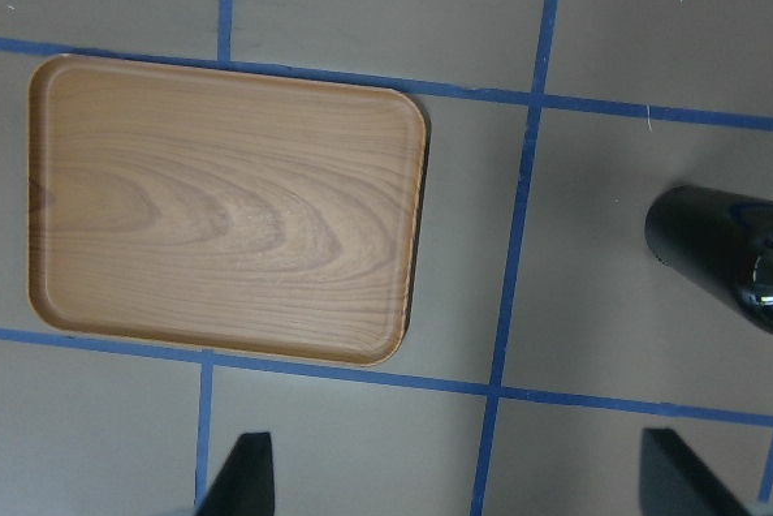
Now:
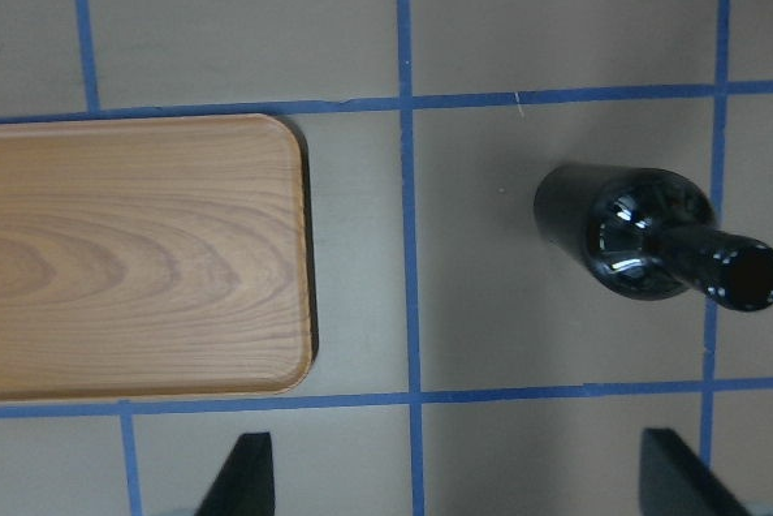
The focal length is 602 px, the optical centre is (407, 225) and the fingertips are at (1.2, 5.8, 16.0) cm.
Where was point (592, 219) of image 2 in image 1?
[747, 250]
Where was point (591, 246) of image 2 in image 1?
[741, 276]
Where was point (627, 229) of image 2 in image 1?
out of view
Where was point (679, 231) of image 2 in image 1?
out of view
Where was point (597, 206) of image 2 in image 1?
[754, 239]
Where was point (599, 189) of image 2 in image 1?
[754, 222]
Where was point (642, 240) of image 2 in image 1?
out of view
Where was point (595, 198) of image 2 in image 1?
[748, 231]
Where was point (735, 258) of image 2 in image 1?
out of view
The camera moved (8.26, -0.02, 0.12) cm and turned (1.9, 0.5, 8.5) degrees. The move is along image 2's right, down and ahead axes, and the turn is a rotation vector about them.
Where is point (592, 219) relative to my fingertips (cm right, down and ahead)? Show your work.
Match in image 1: (747, 250)
Lens distortion: small
Corrected for the turn = (747, 250) rotated by (-1.9, -0.5, -8.5) degrees = (742, 220)
Parallax in x = 742 − 592 = 150 px
Pixels from centre = 742 − 407 = 335 px
Depth = (focal length × move right − pixels from centre × move ahead) / parallax = (602 × 8.26 − 335 × 0.12) / 150 = (4972.52 − 40.2) / 150 = 4932.32 / 150 = 32.9 cm
Right of the camera = (x − centre x) × depth / focal length = (592 − 407) × 32.9 / 602 = 10.1 cm
Down from the camera = (y − centre y) × depth / focal length = (219 − 225) × 32.9 / 602 = -0.3 cm
From the fingertips = (right, down, depth) − fingertips = (10.1, -0.3, 32.9) − (1.2, 5.8, 16.0) = (8.9, -6.1, 16.9) cm
Between the fingers? no
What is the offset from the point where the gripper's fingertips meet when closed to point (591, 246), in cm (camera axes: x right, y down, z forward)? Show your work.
Match in image 1: (741, 276)
Lens distortion: small
Corrected for the turn = (741, 276) rotated by (-1.9, -0.5, -8.5) degrees = (740, 246)
Parallax in x = 740 − 591 = 149 px
Pixels from centre = 740 − 407 = 333 px
Depth = (focal length × move right − pixels from centre × move ahead) / parallax = (602 × 8.26 − 333 × 0.12) / 149 = (4972.52 − 39.96) / 149 = 4932.56 / 149 = 33.1 cm
Right of the camera = (x − centre x) × depth / focal length = (591 − 407) × 33.1 / 602 = 10.1 cm
Down from the camera = (y − centre y) × depth / focal length = (246 − 225) × 33.1 / 602 = 1.2 cm
From the fingertips = (right, down, depth) − fingertips = (10.1, 1.2, 33.1) − (1.2, 5.8, 16.0) = (8.9, -4.6, 17.1) cm
Between the fingers? no
